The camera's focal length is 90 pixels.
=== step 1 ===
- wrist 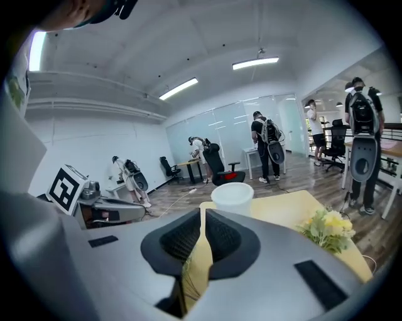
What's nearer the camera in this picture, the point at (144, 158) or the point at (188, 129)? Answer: The point at (144, 158).
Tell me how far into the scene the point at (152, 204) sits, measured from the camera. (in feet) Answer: 8.1ft.
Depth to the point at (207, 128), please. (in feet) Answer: 12.0ft.
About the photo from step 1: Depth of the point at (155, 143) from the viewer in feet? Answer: 12.8ft.
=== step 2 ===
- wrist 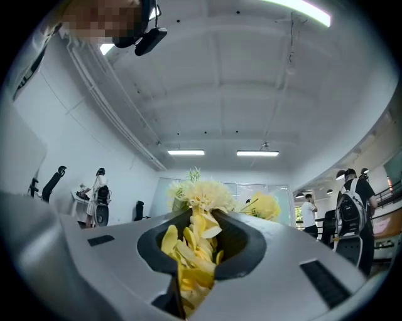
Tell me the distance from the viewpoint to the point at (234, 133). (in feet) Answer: 11.3ft.
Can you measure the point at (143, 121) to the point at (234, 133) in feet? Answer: 11.3ft.
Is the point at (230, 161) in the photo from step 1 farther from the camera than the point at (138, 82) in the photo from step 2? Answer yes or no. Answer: Yes.
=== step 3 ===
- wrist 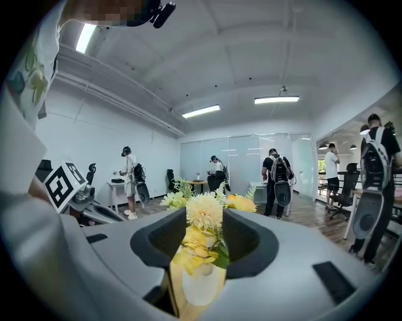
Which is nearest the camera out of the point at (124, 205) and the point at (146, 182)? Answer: The point at (124, 205).
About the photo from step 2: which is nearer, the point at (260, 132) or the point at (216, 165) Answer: The point at (260, 132).
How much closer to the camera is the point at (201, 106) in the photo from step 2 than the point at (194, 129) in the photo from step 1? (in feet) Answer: 3.7ft.
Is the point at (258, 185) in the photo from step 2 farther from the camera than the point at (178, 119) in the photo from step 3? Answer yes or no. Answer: No.
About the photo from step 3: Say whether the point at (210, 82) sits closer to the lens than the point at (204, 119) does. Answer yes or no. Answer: Yes.
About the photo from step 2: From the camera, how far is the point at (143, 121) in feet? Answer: 9.9ft.
